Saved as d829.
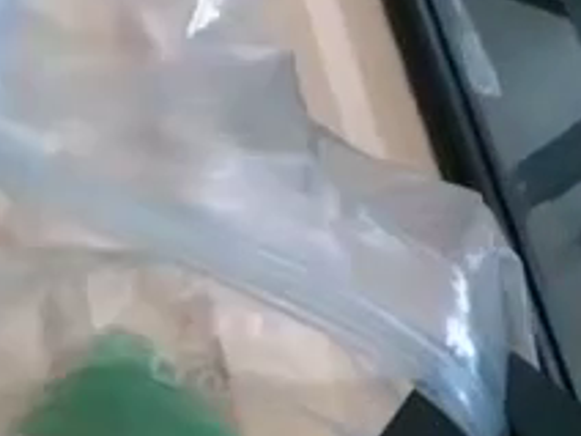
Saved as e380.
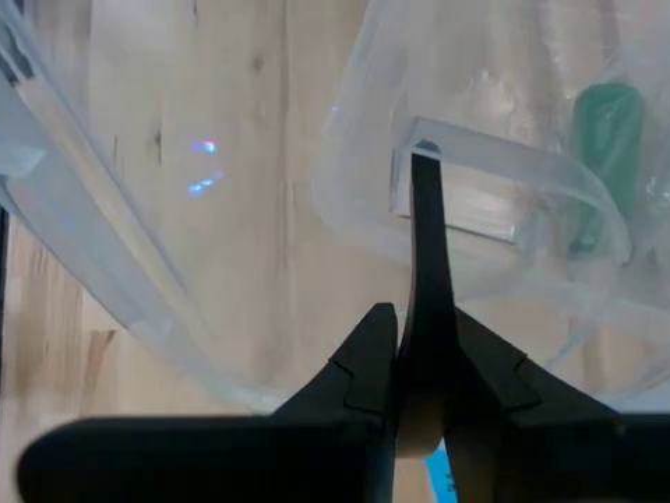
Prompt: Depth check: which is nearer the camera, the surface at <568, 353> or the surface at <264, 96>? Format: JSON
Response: {"value": "surface at <568, 353>"}

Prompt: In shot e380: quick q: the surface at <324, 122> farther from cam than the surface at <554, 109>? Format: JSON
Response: {"value": true}

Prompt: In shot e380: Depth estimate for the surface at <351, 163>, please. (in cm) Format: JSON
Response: {"value_cm": 37.3}

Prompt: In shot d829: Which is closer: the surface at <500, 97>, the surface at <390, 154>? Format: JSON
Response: {"value": "surface at <390, 154>"}

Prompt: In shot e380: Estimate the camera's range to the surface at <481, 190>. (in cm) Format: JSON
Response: {"value_cm": 33.4}

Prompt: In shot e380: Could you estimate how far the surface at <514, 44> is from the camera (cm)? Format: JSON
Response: {"value_cm": 34.7}

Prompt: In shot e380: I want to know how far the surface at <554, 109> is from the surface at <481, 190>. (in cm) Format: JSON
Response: {"value_cm": 8.3}

